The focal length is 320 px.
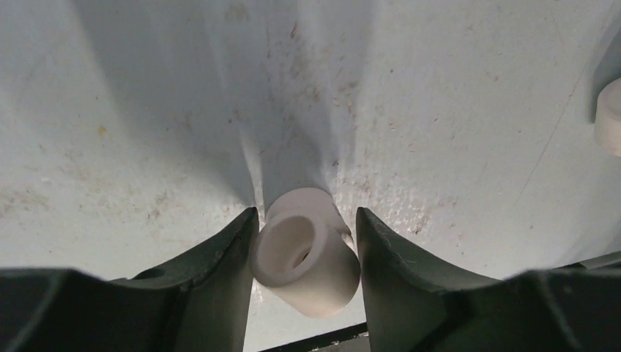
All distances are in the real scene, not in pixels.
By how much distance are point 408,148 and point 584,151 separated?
134 mm

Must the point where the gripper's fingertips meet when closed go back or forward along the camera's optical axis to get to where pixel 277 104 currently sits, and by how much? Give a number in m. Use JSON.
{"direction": "back", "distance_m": 0.022}

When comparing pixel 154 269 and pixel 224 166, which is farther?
pixel 224 166

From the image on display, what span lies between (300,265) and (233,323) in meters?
0.030

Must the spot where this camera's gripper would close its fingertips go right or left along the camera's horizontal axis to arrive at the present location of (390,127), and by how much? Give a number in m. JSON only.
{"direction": "right", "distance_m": 0.039}

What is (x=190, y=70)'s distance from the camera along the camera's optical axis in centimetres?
11.2

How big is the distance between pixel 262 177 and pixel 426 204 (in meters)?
0.102

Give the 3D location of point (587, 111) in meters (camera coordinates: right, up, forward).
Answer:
(0.159, 0.038, 0.181)

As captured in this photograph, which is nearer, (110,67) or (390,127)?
(110,67)

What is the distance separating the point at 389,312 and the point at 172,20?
0.115m

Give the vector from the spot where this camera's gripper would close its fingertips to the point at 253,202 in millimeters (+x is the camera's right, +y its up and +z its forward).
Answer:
(-26, 5, 4)

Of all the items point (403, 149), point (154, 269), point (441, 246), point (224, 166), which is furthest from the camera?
point (441, 246)

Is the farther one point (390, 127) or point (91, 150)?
point (390, 127)

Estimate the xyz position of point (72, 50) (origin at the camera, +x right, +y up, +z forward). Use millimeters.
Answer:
(-77, 40, 99)

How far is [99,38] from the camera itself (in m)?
0.099

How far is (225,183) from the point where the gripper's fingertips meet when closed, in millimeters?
41

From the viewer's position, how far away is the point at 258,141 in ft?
0.443

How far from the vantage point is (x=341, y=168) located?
15.6 cm

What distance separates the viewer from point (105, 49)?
0.101 metres

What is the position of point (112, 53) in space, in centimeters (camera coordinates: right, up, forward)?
(-6.6, 4.1, 10.2)

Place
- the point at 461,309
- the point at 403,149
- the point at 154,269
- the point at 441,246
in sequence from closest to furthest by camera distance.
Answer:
the point at 461,309 < the point at 154,269 < the point at 403,149 < the point at 441,246

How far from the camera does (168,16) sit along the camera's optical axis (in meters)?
0.101

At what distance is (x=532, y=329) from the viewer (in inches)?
1.54

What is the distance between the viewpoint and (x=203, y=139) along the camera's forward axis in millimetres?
128

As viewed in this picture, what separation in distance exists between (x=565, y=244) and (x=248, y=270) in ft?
0.932

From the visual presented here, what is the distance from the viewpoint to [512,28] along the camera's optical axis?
137 millimetres

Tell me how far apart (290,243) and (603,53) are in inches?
7.24
